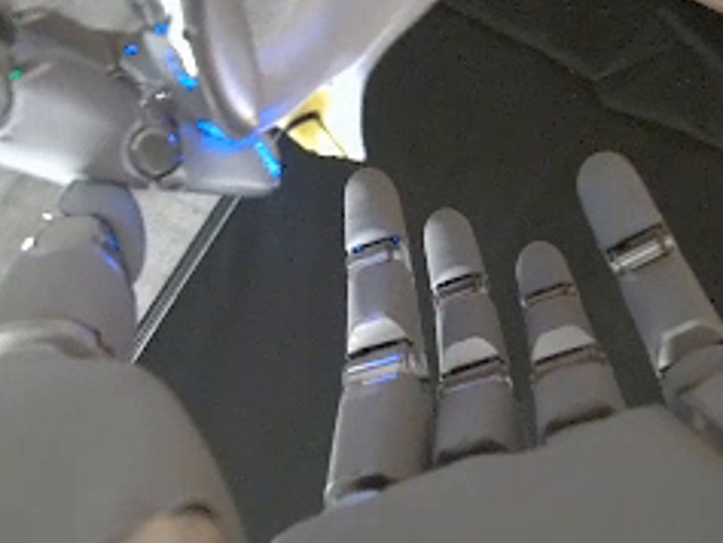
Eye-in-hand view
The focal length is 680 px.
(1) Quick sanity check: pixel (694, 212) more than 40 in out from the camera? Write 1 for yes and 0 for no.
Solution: 0
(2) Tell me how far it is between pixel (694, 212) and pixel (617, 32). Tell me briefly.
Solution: approx 7.6 in
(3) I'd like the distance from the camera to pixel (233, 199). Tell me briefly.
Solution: 36.2 in or so.
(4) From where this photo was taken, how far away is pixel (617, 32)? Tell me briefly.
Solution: Estimated at 25.6 in.
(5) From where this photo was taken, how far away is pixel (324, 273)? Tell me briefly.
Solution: I'd say 30.5 in.
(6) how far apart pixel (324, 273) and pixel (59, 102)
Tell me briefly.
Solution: I get 25.4 in.
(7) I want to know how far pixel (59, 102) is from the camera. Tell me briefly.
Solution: 5.1 in or so.
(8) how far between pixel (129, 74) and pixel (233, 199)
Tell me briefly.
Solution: ~31.2 in
